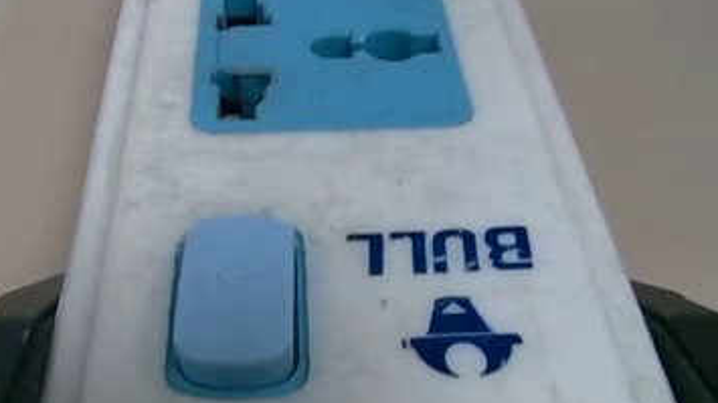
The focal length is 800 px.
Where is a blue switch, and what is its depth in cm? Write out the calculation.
Pixel: (239, 302)
Endpoints: (172, 303), (300, 303)
Size in the image = 300 − 172 = 128 px
Real size ≈ 1.1 cm
Distance = focal length × real size / size in the image = 800 × 1.1 / 128 = 6.9 cm
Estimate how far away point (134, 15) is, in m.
0.112
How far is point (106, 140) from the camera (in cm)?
9.2
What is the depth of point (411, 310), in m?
0.073
